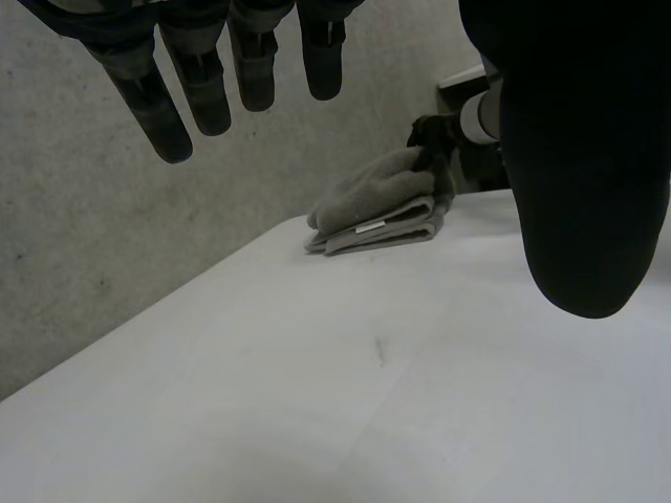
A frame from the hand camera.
Verify: point 276,394 has smaller depth from the camera than point 307,487.
Options: Yes | No

No

How far are point 160,248 and point 520,455 from each other?
Options: 677 millimeters | 1167 millimeters | 2012 millimeters

677 millimeters

distance from camera to point 278,154?
Options: 546 millimeters | 976 millimeters | 1742 millimeters

976 millimeters

Point 442,326 is how far from the camera?
Options: 386 millimeters | 260 millimeters

386 millimeters

Measured from the camera, is point 630,324 farther than point 520,455?
Options: No | Yes

Yes

What's the camera depth reading for point 160,248?
Options: 1056 millimeters | 750 millimeters

750 millimeters

Distance, point 307,487 to point 276,394?
Options: 112 millimeters | 168 millimeters

112 millimeters

